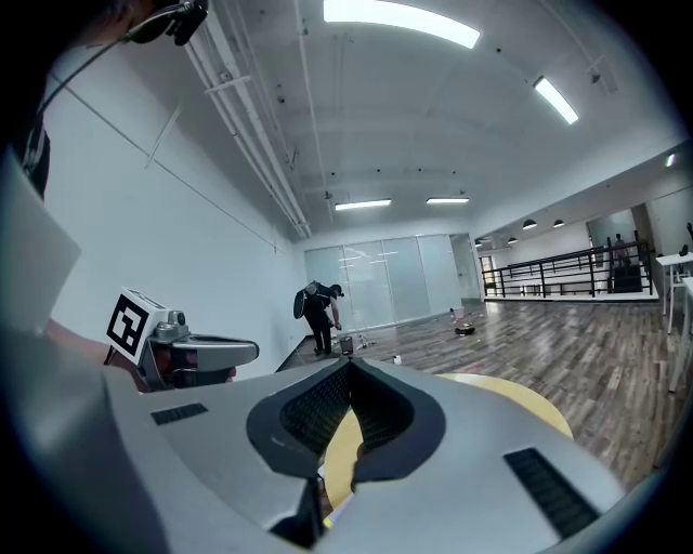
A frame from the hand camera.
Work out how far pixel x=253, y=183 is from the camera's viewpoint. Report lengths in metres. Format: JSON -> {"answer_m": 2.19}
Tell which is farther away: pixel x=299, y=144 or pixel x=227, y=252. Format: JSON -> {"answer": "pixel x=299, y=144"}
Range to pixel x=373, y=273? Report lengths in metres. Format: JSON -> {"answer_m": 4.34}
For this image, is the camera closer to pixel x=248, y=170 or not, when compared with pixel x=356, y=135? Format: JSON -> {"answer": true}
